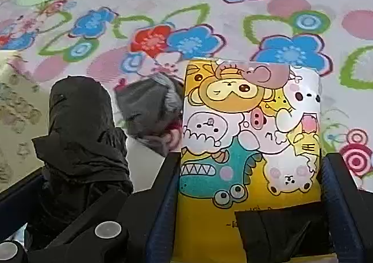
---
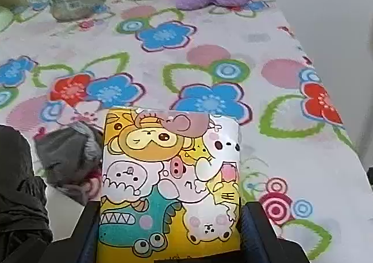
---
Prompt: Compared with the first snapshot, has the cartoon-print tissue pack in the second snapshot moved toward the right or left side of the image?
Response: left

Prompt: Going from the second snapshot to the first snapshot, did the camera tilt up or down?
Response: down

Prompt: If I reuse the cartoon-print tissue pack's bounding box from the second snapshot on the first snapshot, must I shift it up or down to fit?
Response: up

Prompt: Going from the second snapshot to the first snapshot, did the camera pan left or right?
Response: left

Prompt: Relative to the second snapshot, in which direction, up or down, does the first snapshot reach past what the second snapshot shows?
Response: down

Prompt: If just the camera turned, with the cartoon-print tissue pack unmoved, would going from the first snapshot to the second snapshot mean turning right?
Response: yes

